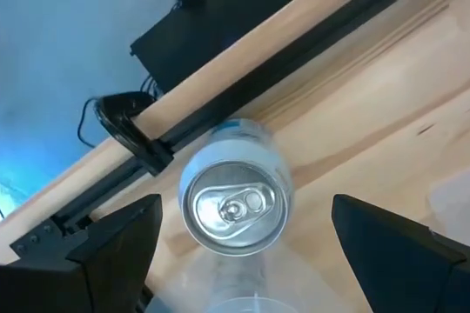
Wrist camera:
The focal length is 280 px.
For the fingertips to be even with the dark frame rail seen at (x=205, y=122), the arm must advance 13.4 centimetres.
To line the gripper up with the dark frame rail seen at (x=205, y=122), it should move 2.7 centimetres to the left and 0.4 centimetres up.
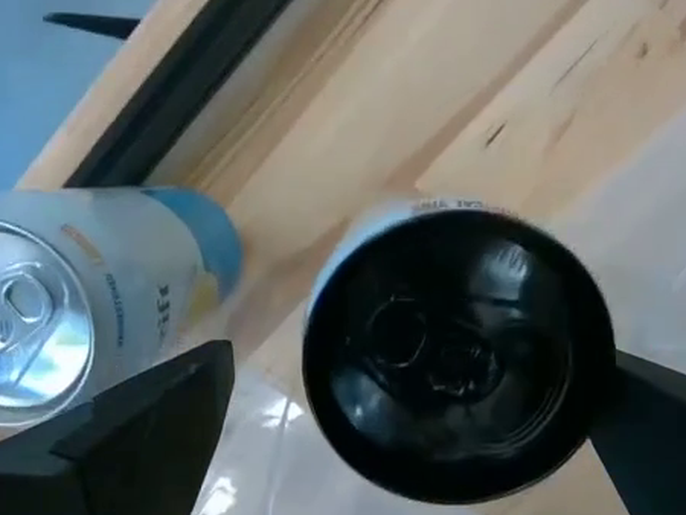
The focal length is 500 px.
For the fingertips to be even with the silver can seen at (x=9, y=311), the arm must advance 1.4 centimetres.
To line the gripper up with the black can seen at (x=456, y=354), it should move 0.7 centimetres to the right and 1.0 centimetres up.
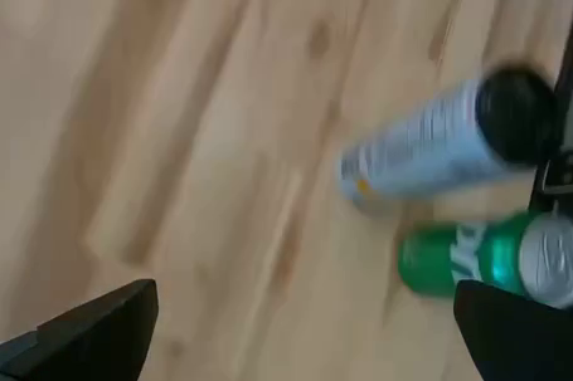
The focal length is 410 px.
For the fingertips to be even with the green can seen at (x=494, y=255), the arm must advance 14.4 centimetres.
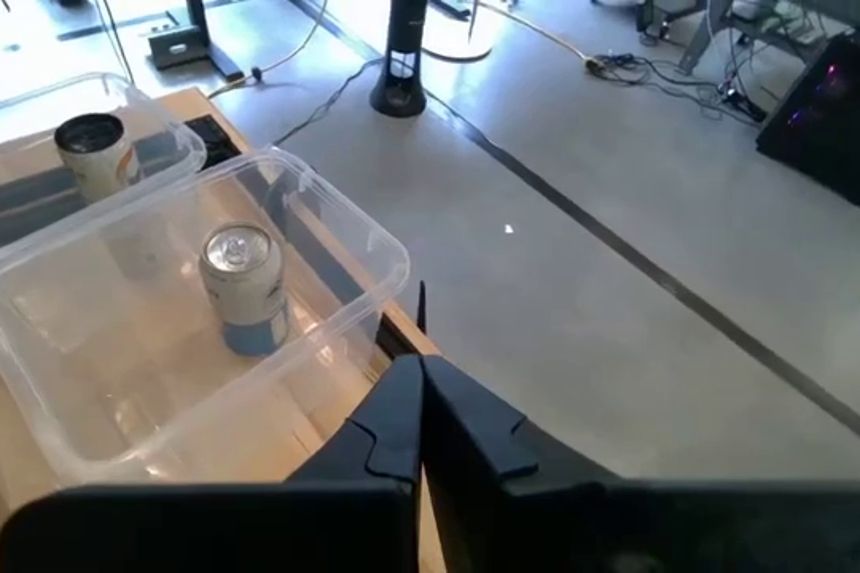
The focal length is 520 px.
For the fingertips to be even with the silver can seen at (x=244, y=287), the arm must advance 28.4 centimetres.
